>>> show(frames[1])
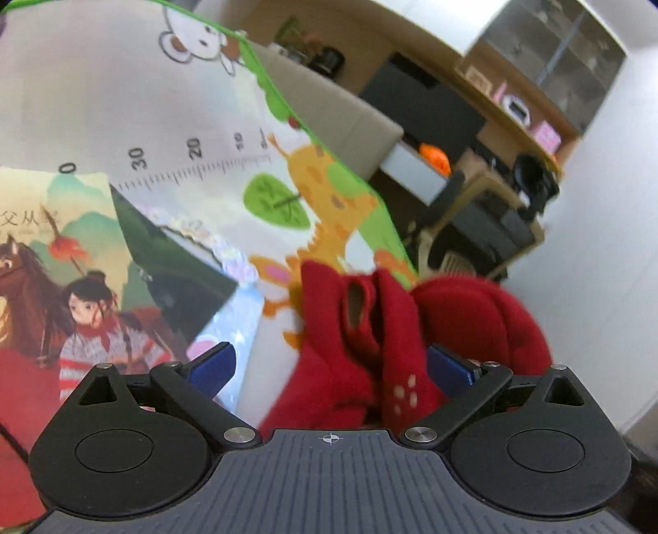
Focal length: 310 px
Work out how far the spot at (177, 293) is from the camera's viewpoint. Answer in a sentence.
Looking through the camera, the spot at (177, 293) is about 23.7 centimeters away.
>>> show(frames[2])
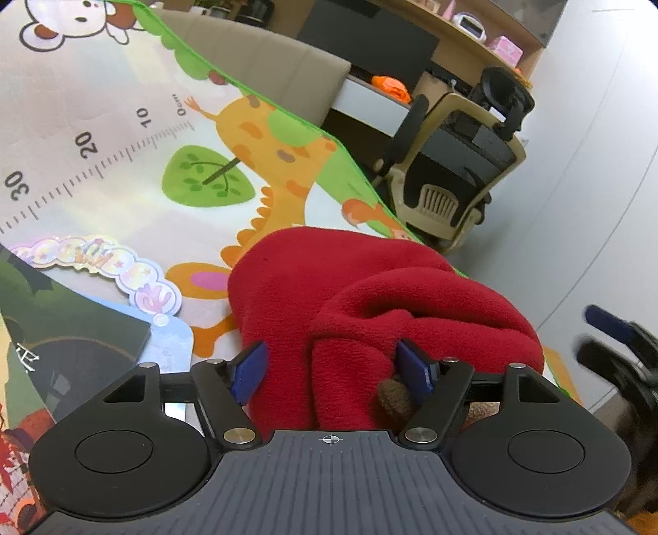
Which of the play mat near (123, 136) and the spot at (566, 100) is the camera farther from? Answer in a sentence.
Measured from the camera, the farther of the play mat near (123, 136) and the spot at (566, 100) is the spot at (566, 100).
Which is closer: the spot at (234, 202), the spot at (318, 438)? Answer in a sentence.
Depth-wise, of the spot at (234, 202) and the spot at (318, 438), the nearer is the spot at (318, 438).
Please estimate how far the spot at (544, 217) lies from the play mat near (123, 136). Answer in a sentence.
The distance separating the spot at (544, 217) and the play mat near (123, 136) is roughly 133.3 centimeters.
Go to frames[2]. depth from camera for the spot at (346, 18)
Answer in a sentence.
Along the camera's viewing axis, the spot at (346, 18) is 122.1 centimeters out.
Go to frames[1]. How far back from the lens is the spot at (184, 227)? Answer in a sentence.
The camera is separated from the spot at (184, 227) by 31.4 centimeters.
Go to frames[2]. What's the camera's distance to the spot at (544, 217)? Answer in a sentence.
From the look of it, the spot at (544, 217) is 101.5 centimeters from the camera.
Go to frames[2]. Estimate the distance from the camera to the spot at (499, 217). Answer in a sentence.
Looking through the camera, the spot at (499, 217) is about 129.9 centimeters away.
